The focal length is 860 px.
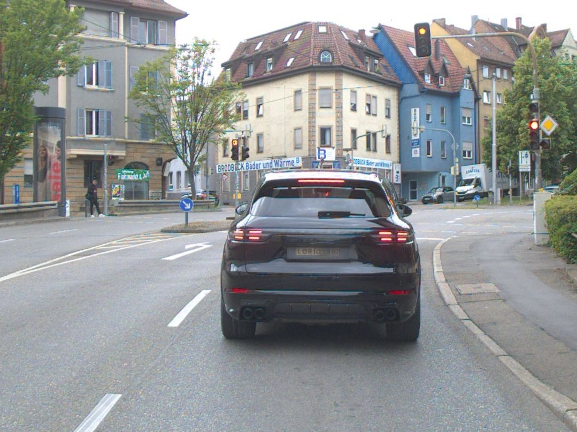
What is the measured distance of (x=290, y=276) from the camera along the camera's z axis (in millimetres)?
7697

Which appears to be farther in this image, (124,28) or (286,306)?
(124,28)

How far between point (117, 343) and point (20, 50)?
26484 millimetres

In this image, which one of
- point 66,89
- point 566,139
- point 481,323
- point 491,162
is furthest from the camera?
point 491,162

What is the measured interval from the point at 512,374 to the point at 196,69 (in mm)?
50121

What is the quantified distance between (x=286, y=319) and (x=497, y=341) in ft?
7.32

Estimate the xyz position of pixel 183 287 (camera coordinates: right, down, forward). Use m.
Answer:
(-1.52, 0.99, 12.61)

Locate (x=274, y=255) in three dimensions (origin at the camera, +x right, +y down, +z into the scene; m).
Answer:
(-0.12, 0.34, 7.81)

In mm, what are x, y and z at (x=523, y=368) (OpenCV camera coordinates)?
(1977, 1222, 7237)

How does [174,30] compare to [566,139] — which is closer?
[174,30]

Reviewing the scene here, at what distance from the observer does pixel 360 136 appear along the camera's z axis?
235 feet

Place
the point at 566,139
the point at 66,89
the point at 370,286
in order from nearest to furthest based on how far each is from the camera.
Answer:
the point at 370,286, the point at 66,89, the point at 566,139

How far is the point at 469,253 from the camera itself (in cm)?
1679

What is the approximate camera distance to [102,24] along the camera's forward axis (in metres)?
59.9

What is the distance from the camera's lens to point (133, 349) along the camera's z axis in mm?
8181

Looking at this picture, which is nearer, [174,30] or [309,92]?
[174,30]

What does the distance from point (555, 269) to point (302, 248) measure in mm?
6884

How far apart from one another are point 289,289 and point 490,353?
76.3 inches

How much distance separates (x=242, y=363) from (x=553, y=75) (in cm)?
6369

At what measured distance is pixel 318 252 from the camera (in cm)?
774

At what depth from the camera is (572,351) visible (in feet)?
25.6

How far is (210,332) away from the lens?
30.0ft

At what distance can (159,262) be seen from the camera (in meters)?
16.6
